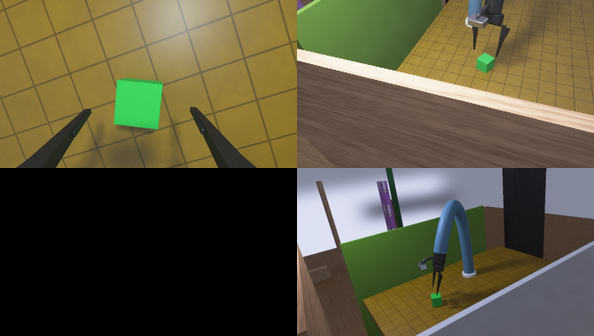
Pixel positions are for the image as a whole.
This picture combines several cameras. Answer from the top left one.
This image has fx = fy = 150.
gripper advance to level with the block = 0.023 m
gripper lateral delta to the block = left by 0.004 m
